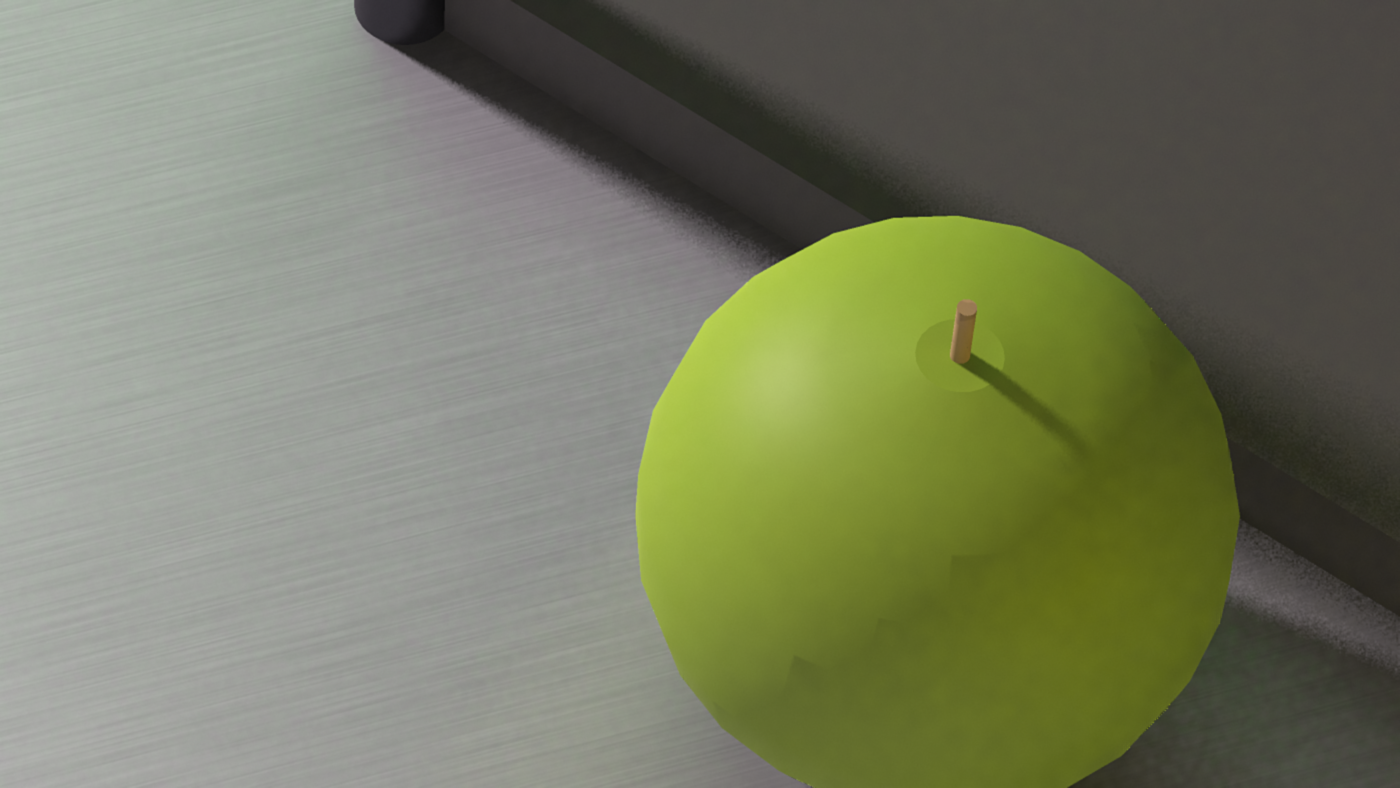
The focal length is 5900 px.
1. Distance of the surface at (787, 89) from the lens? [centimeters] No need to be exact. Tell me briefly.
83 cm.
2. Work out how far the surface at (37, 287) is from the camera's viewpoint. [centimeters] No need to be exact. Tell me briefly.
Roughly 82 cm.
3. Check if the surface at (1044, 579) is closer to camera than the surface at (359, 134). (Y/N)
Y
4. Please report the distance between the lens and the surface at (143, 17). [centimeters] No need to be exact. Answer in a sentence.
I'd say 85 cm.
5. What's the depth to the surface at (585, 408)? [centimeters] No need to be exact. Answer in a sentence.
Its depth is about 81 cm.
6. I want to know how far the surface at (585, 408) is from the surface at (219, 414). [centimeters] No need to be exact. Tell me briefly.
Just about 5 cm.
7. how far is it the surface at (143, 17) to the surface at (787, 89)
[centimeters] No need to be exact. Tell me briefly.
Straight line: 10 cm.
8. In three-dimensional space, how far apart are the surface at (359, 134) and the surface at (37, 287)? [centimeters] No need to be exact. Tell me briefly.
Just about 5 cm.
